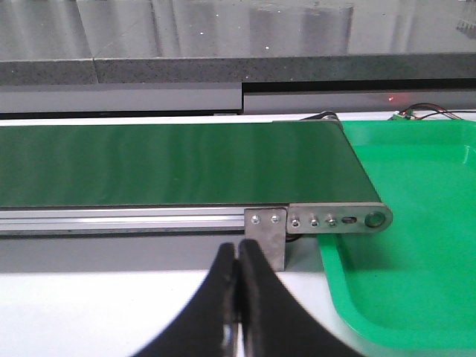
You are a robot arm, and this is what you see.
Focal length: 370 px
Q: The green tray at pixel (402, 282) closer than 55 centimeters to the fingertips?
A: yes
